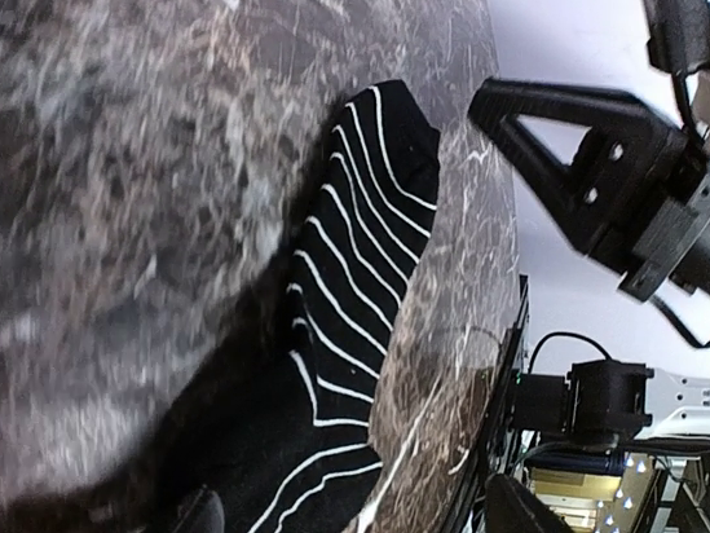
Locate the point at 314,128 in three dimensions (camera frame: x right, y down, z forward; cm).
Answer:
(-1.3, -4.3, 13.5)

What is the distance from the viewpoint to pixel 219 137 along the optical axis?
0.327ft

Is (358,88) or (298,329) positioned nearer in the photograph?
(298,329)

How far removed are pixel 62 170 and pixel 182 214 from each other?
3.0 centimetres

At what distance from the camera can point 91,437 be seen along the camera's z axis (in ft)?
0.23

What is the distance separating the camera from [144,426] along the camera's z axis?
0.266 feet

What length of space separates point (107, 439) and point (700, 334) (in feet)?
2.37

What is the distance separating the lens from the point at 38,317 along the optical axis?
2.44 inches

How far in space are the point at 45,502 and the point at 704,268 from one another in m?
0.23

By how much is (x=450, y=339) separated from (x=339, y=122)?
0.553 feet

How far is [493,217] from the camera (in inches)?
15.07

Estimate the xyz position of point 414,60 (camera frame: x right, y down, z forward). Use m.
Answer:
(0.031, -0.107, 0.213)

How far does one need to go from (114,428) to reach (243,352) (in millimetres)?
41

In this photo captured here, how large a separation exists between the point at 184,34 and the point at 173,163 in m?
0.03

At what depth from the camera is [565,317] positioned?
607mm

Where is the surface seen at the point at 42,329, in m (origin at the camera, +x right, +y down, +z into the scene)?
(-0.054, 0.011, 0.062)

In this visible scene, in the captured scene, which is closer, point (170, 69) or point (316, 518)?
point (170, 69)

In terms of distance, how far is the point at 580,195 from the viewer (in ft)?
0.55

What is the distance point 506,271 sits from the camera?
0.44 m

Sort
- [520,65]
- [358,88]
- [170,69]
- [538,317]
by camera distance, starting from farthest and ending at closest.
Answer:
1. [538,317]
2. [520,65]
3. [358,88]
4. [170,69]

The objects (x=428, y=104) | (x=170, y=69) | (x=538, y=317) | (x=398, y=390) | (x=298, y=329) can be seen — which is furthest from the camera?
(x=538, y=317)

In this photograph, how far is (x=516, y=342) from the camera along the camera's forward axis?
1.575 ft
